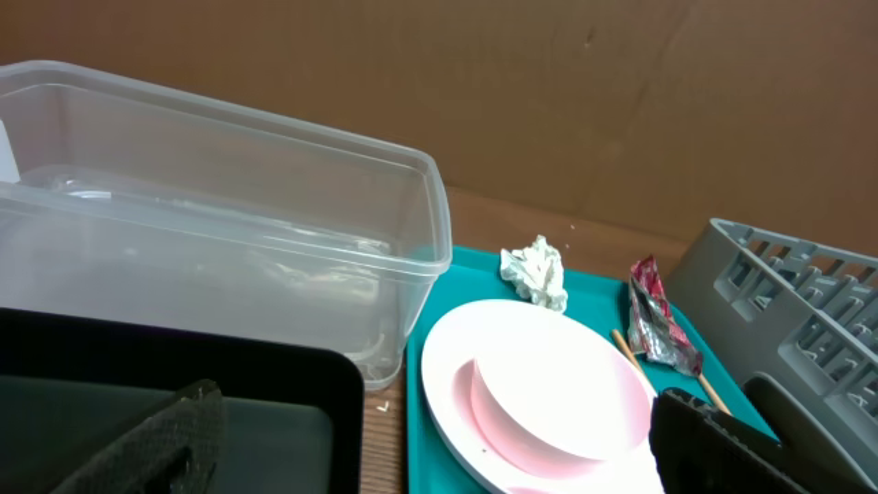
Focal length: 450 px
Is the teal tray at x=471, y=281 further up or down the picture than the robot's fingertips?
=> up
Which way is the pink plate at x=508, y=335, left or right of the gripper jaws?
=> right
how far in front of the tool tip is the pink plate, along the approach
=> 22.6 cm
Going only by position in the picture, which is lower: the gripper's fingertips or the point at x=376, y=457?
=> the point at x=376, y=457
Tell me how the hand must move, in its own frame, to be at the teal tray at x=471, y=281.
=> right by 3.0 cm, down by 14.9 cm, forward by 30.5 cm
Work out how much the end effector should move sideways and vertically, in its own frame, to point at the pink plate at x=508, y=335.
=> right by 5.6 cm, down by 15.2 cm
